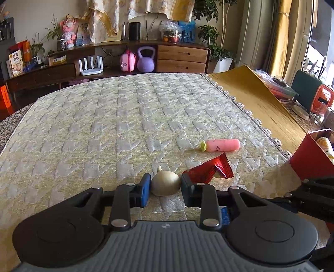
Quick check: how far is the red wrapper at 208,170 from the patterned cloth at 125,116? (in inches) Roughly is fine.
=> About 7in
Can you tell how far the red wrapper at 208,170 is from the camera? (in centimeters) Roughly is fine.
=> About 16cm
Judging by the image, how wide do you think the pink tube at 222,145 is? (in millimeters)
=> About 18mm
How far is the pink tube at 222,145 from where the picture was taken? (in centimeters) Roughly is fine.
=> About 21cm
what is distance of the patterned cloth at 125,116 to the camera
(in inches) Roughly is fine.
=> About 11in
